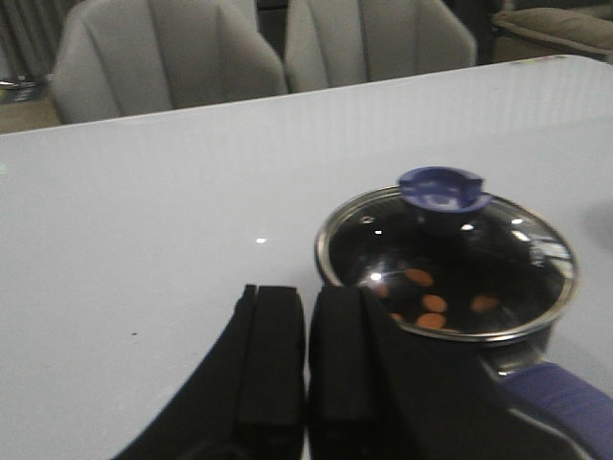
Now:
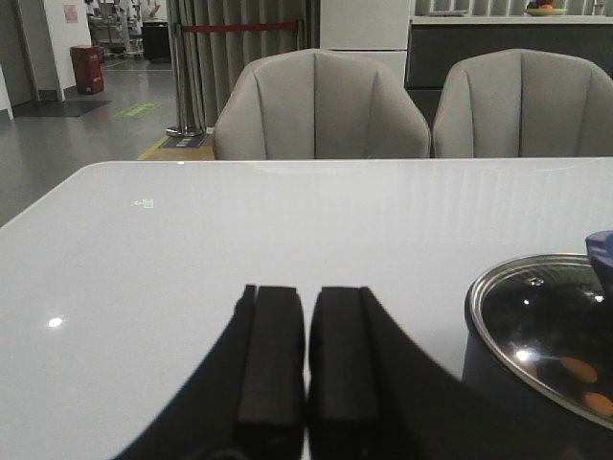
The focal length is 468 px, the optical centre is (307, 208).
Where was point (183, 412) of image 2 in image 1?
on the gripper
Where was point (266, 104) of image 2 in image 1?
[104, 53]
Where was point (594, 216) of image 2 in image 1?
[426, 131]
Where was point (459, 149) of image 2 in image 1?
[312, 75]
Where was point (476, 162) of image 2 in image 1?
[327, 91]
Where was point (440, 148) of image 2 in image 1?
[294, 77]
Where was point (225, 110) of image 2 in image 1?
[59, 64]
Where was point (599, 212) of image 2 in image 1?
[430, 127]
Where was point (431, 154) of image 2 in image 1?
[287, 84]
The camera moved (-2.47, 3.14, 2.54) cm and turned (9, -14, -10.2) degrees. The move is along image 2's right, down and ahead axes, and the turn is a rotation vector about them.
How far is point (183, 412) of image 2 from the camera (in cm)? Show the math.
Same point in image 1: it moves with the camera, so can't triangulate
Depth ≈ 7.1 cm
